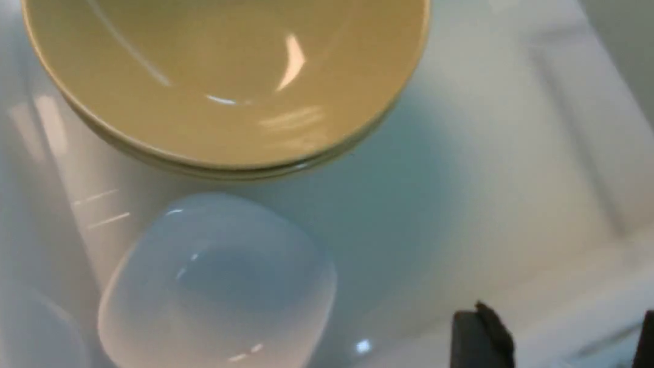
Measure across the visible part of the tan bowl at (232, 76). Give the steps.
Real size ≈ 18.7 cm
Edge pixels: (52, 79), (408, 79)
Size in the image = 408 − 52 = 356 px
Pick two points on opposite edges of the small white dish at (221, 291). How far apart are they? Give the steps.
Real size ≈ 12.0 cm
Edge pixels: (128, 254), (309, 358)
Size in the image = √((309 − 128)² + (358 − 254)²) = 209 px
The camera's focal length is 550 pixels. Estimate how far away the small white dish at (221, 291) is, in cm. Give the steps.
Depth = focal length × real size / size in the image = 550 × 12.0 / 209 = 31.6 cm
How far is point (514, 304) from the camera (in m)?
0.374
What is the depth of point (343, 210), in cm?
38.2
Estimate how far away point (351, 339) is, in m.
0.356
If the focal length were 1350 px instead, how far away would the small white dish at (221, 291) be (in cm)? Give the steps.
Depth = focal length × real size / size in the image = 1350 × 12.0 / 209 = 77.5 cm
